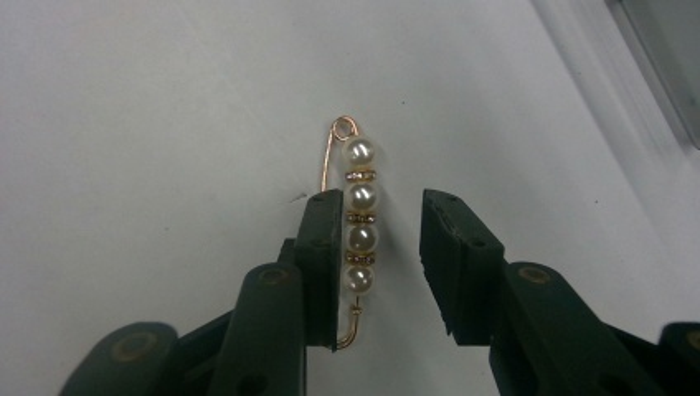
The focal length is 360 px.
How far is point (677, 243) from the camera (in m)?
0.13
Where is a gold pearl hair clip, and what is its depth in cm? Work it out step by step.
Location: (360, 198)
Edge pixels: (343, 116), (358, 321)
Span in pixels = sqrt((358 - 343)^2 + (321 - 116)^2) = 206 px
Real span ≈ 7.0 cm
Distance = focal length * real span / span in pixels = 360 * 7.0 / 206 = 12.2 cm
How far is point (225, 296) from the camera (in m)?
0.12
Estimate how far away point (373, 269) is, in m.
0.12
